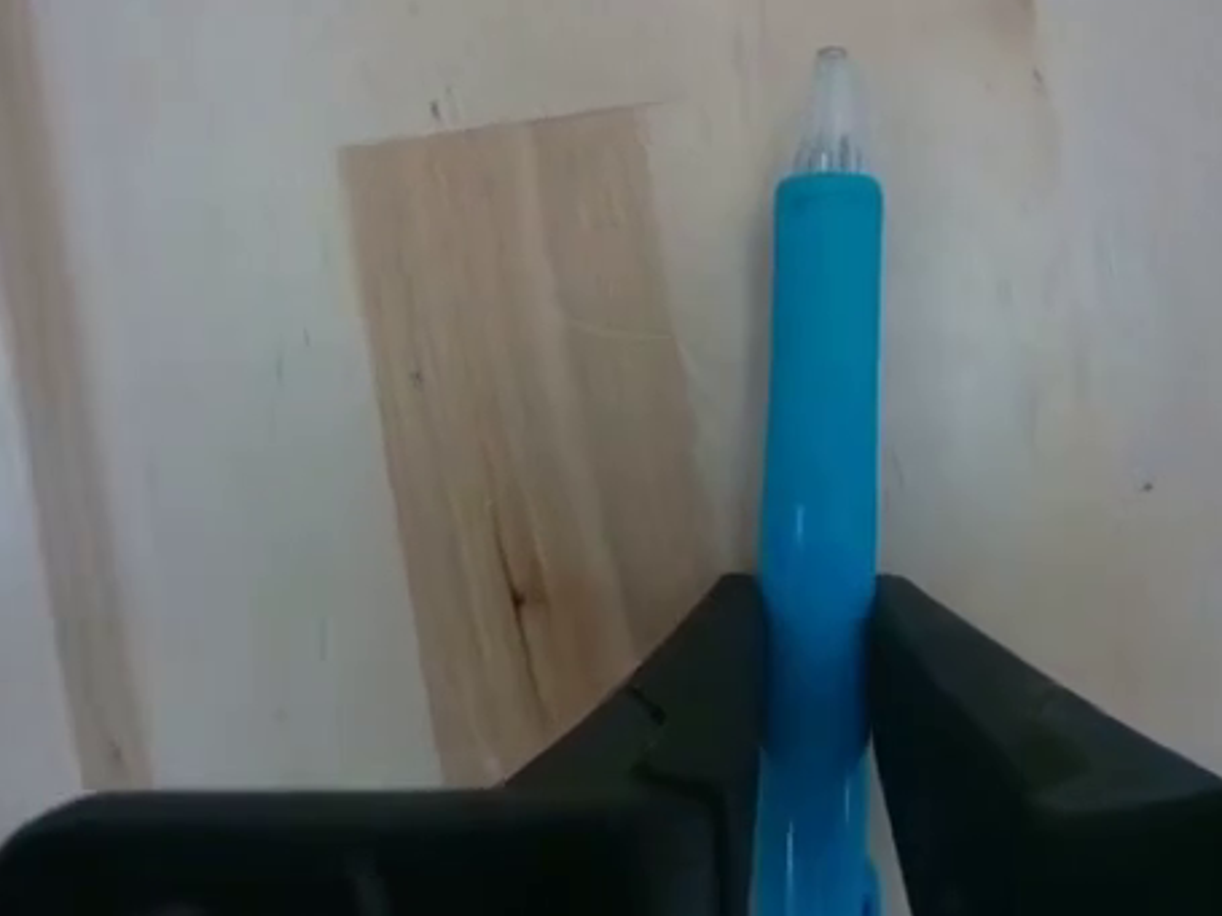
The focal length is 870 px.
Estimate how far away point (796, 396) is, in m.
0.095
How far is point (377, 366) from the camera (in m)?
0.099
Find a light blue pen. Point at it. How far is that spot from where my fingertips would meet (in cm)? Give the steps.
Where the fingertips would meet: at (807, 610), depth ≈ 10.9 cm
Light blue pen: at (817, 474), depth ≈ 9.4 cm
Ahead = object depth − fingertip depth = 9.4 − 10.9 = -1.5 cm
Right of the fingertips ≈ 0.0 cm
Down from the fingertips ≈ -1.7 cm
Total distance = √(ahead² + right² + down²) = √((-1.5)² + 0.0² + (-1.7)²) = 2.3 cm
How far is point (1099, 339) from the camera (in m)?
0.105
